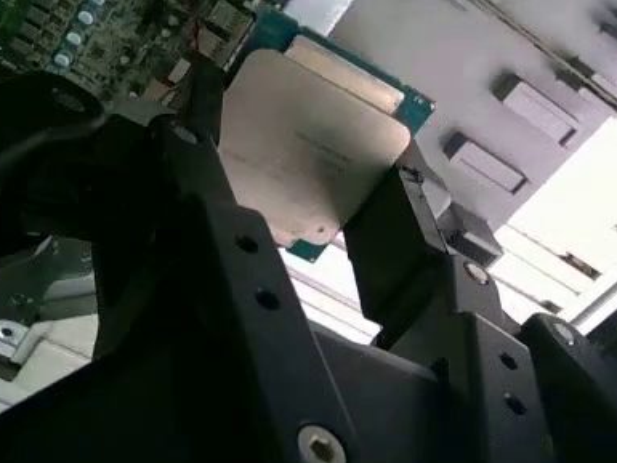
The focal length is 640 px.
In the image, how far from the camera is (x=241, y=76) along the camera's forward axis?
0.132m

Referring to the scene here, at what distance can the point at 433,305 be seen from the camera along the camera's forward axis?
0.117 m

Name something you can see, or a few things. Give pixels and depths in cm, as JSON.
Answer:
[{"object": "cpu", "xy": [314, 149], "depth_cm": 14.3}]

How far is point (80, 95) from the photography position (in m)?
0.101

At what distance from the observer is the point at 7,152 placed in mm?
82

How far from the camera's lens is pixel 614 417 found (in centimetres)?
10.2

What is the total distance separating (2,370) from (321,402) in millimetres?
245

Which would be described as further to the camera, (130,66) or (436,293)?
(130,66)

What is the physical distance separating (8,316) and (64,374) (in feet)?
0.114

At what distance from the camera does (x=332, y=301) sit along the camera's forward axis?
48.5 centimetres

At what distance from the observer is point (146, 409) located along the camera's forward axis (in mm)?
68

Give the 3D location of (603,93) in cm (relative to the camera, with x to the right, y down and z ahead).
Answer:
(17.2, -8.1, 37.8)

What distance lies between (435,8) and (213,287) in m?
0.325

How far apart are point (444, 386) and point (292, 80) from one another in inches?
2.76

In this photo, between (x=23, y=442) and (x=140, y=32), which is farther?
(x=140, y=32)

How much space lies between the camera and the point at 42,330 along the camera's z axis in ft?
0.858

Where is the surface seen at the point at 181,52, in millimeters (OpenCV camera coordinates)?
(-71, -100, 343)

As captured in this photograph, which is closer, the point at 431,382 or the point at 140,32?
the point at 431,382
